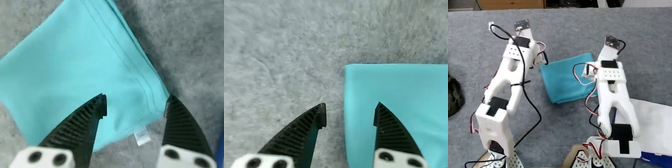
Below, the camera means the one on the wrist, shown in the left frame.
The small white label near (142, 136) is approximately 17 mm in width.
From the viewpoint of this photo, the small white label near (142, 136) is 180 mm away.
